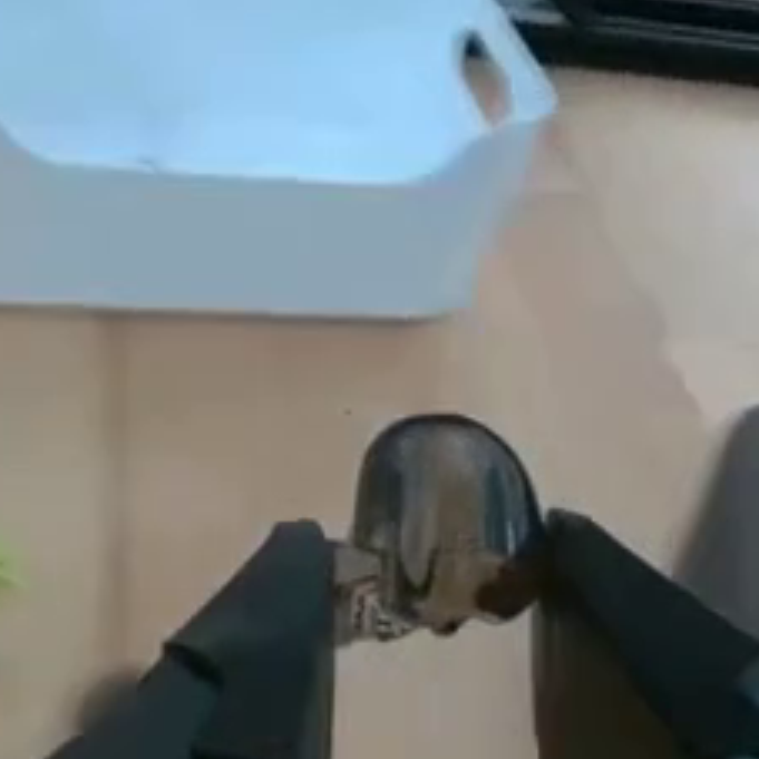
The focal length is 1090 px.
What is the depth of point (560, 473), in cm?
32.9
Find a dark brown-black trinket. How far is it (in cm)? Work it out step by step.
Position in the image: (439, 516)
Edge pixels: (439, 416), (439, 633)
Span in the image = 633 - 416 = 217 px
True span ~ 2.1 cm
Depth = focal length * true span / span in the image = 1090 * 2.1 / 217 = 10.5 cm
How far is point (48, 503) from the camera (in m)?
0.287
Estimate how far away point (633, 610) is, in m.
0.082
